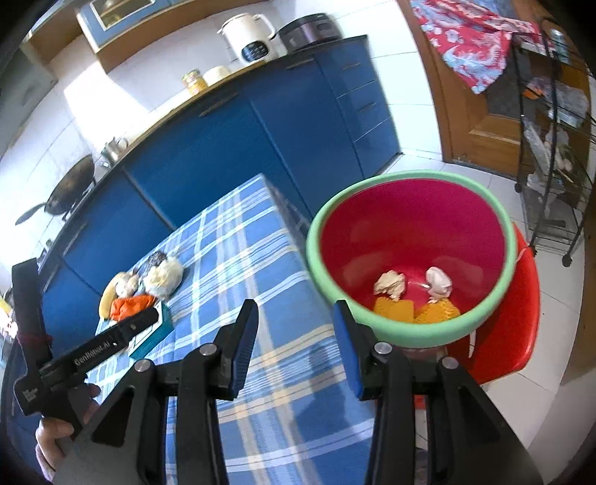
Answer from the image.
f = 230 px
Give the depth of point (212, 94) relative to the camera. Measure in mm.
588 millimetres
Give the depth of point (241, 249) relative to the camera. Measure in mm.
304 millimetres
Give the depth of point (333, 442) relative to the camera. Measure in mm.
109 millimetres
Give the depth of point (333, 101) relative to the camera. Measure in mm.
852 millimetres
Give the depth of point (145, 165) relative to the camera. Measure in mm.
558 millimetres
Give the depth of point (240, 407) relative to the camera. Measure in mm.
153 millimetres
